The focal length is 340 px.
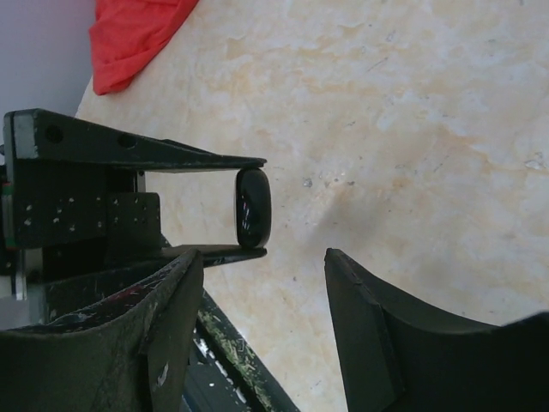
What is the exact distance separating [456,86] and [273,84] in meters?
0.18

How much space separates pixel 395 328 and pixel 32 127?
0.15m

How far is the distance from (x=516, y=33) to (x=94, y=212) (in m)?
0.30

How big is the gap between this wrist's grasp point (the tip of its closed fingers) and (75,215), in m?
0.10

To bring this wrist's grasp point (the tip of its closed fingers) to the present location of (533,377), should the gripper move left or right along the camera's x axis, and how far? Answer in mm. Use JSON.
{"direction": "right", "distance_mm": 33}

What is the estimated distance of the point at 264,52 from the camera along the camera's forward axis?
1.214 ft

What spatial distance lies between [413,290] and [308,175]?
0.14 metres

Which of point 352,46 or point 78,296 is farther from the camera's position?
point 352,46

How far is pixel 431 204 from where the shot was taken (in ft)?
0.83

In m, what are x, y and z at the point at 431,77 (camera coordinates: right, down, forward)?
(0.124, -0.104, 0.264)

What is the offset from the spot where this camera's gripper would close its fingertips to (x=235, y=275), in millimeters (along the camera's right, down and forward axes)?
(-37, 50, 205)

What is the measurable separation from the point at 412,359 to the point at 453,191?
8.53 inches

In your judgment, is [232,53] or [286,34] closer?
[286,34]

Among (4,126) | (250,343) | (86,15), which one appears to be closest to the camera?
(4,126)

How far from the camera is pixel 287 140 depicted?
1.105ft

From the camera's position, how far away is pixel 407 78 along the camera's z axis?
27.5cm

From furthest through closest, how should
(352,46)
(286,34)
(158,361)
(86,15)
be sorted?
(86,15)
(286,34)
(352,46)
(158,361)

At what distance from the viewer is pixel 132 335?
0.07 metres

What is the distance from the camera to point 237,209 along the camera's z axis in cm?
18.9

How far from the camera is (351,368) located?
0.337 feet

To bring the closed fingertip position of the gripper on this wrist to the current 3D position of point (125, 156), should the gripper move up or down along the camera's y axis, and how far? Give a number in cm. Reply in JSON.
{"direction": "up", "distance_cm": 4.6}

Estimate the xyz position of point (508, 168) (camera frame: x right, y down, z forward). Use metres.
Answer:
(0.160, -0.027, 0.227)

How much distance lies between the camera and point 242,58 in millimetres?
389

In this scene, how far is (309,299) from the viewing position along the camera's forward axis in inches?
11.84

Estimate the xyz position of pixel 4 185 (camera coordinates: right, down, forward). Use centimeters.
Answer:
(-11.7, -1.0, 14.4)

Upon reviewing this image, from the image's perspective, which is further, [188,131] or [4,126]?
[188,131]

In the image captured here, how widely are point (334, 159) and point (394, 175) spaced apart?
5.6 cm
